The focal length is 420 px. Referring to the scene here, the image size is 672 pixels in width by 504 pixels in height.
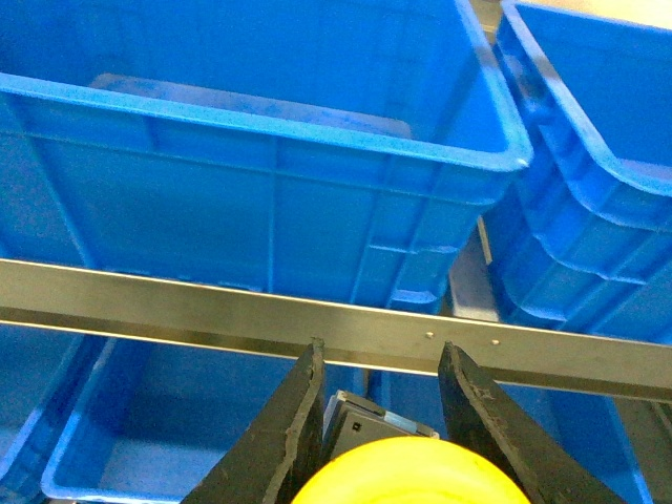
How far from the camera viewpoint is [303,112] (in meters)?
0.520

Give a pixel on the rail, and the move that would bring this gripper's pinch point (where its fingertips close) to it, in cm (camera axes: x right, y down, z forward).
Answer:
[211,309], offset (-11.2, 1.4, 23.1)

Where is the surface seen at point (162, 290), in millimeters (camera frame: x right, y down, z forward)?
(-136, 21, 317)

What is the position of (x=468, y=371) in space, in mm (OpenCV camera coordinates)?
(25, 22, 85)

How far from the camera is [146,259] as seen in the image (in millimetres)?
308

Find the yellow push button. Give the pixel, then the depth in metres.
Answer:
(404, 474), 0.063 metres

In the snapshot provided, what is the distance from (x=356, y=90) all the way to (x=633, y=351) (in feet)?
1.307

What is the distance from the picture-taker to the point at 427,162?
8.98 inches

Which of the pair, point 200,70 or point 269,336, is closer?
point 269,336

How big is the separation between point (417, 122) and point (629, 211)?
0.294m

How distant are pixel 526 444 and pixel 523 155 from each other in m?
0.208

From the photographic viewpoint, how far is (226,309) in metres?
0.332

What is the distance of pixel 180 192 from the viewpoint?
0.257m

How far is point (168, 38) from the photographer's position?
0.482 m

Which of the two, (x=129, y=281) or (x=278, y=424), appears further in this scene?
(x=129, y=281)

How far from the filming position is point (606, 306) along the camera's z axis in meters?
0.324

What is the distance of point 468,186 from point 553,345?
19.1cm

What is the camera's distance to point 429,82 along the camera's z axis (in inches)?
18.39

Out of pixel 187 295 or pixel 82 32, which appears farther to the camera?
pixel 82 32
